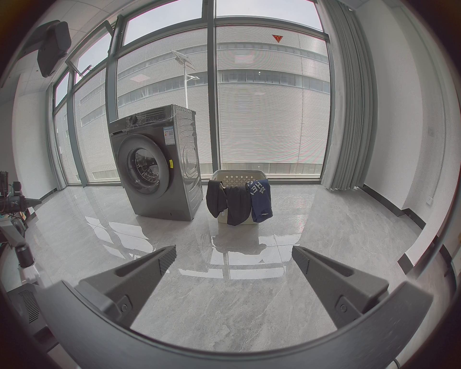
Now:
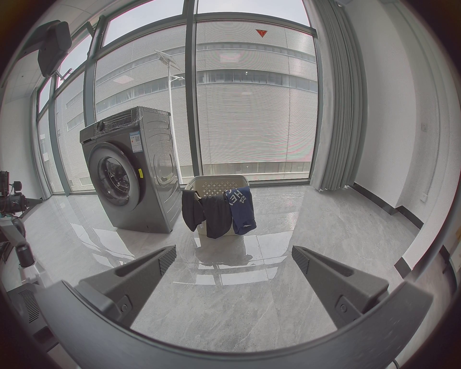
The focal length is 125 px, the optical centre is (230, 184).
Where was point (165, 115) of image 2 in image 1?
[190, 113]
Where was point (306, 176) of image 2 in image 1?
[317, 176]
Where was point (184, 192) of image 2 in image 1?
[210, 181]
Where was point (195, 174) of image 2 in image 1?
[215, 169]
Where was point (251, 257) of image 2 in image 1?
[265, 245]
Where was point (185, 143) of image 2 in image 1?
[205, 140]
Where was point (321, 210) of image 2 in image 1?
[330, 207]
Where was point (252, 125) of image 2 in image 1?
[268, 125]
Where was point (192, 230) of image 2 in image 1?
[215, 216]
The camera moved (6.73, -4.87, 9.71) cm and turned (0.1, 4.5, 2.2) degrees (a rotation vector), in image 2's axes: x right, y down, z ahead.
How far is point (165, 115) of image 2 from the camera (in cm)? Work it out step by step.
Match in image 1: (190, 113)
Lens distortion: too large to triangulate
Depth by eye ~ 76.6 cm
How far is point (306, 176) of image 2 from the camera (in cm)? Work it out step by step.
Match in image 1: (317, 176)
Lens distortion: too large to triangulate
Depth by eye ~ 158.5 cm
